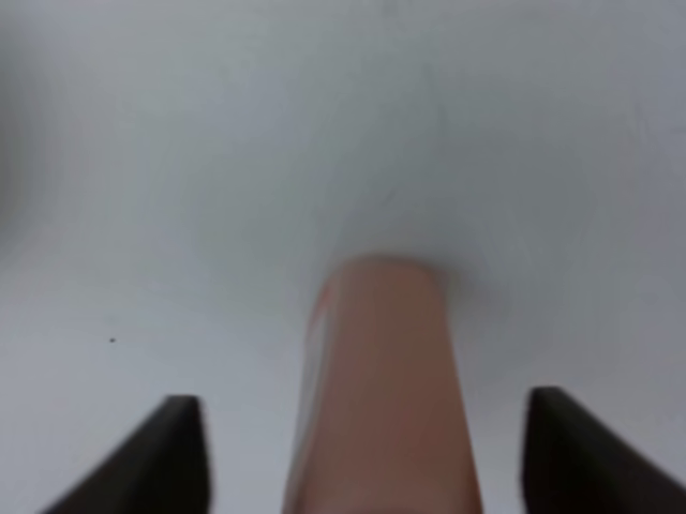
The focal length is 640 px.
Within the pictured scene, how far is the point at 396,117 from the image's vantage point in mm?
140

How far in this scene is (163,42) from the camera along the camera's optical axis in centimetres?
13.5

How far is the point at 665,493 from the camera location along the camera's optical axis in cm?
8.1

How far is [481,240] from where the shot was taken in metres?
0.149

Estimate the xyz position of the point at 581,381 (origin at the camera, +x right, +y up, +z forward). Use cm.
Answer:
(6.0, -3.0, 16.2)

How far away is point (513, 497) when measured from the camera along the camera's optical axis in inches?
6.91

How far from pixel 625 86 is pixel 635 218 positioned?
3.0cm

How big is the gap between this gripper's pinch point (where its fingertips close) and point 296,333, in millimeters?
44

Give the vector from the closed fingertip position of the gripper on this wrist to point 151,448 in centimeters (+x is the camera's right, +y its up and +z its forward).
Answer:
(-3.2, 0.3, -2.5)

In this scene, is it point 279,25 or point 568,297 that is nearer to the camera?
point 279,25

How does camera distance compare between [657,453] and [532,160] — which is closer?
[532,160]

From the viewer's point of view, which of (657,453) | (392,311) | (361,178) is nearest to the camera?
(392,311)

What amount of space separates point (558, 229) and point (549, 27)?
44 millimetres

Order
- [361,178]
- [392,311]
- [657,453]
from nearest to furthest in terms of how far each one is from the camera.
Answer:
[392,311]
[361,178]
[657,453]

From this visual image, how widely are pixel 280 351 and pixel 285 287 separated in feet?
0.058

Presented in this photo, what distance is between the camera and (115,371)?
164 mm

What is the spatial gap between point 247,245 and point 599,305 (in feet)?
0.278

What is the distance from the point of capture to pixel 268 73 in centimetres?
13.7

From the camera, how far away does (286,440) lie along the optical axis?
17.1 cm

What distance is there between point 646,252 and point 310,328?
0.263ft

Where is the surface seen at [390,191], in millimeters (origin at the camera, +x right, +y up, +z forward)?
(11, 16, 146)

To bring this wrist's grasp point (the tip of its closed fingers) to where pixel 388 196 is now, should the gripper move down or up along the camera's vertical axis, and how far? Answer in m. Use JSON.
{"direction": "up", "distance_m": 0.045}

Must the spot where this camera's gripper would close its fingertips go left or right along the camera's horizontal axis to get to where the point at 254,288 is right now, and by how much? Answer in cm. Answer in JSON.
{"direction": "left", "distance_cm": 2.6}

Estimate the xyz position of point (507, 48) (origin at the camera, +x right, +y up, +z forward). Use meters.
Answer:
(0.034, 0.044, 0.135)

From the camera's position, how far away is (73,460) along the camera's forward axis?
175 mm

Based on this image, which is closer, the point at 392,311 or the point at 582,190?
the point at 392,311
